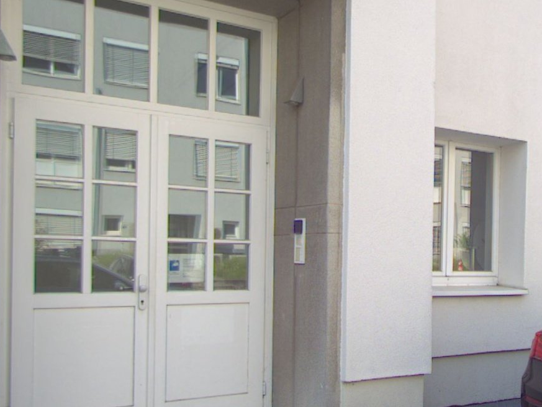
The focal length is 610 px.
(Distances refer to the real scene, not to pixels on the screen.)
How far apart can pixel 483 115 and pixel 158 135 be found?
3.02 metres

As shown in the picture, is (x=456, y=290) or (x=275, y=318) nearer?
(x=275, y=318)

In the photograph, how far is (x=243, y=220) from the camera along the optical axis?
498cm

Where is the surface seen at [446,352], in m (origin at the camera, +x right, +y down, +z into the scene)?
(1.64, 1.33, 5.46)

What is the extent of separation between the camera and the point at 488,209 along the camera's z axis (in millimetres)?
6252

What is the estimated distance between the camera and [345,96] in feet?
14.7

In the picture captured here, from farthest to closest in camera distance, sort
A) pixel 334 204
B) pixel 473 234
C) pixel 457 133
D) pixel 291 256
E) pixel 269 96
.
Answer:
1. pixel 473 234
2. pixel 457 133
3. pixel 269 96
4. pixel 291 256
5. pixel 334 204

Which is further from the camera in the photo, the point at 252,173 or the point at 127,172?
the point at 252,173

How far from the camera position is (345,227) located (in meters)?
4.39

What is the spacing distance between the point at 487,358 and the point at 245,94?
3263mm

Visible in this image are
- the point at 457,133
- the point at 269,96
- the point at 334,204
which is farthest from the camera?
the point at 457,133

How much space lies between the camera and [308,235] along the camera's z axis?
4566 mm

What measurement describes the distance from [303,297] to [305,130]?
1.21m

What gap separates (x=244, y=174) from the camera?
503 centimetres

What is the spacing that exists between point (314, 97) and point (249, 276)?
1459mm

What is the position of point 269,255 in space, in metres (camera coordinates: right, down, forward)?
(0.00, 0.42, 5.07)

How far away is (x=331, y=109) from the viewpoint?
4.46 metres

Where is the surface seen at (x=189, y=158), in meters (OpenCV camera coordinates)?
(-1.12, -0.61, 8.98)

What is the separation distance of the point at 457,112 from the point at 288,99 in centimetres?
174

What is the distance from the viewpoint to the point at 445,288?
5.38m

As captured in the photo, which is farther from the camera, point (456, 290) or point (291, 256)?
point (456, 290)

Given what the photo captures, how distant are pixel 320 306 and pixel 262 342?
852 mm

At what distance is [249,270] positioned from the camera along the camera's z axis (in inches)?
197
